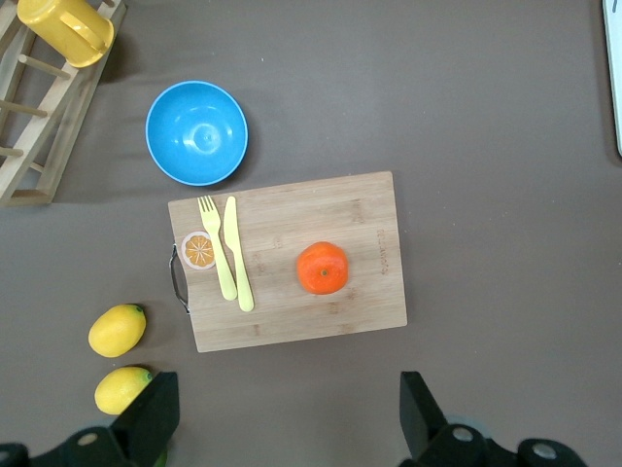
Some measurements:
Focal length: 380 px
If someone pokes the right side of the orange seen at [323, 263] from the camera's perspective, does it slide closer or farther with respect to the yellow plastic fork seen at [210, 216]?
Closer
Counting sideways only, which of the yellow plastic fork seen at [210, 216] or the orange seen at [323, 263] sits farther from the left side of the frame?
The orange
